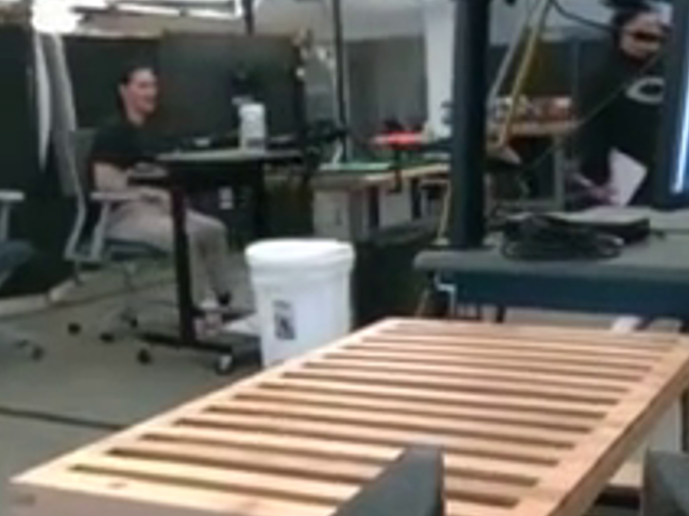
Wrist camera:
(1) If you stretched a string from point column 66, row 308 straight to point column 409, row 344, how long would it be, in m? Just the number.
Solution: 5.67
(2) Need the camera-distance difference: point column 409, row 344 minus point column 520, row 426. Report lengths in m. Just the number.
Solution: 0.20
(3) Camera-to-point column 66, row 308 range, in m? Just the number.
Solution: 6.18
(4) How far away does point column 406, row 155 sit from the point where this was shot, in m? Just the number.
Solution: 5.47
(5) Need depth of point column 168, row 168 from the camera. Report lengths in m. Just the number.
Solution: 5.14
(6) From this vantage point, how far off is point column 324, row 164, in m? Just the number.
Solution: 5.55
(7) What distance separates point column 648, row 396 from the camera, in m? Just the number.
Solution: 0.59
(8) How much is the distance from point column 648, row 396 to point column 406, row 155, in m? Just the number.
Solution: 4.93
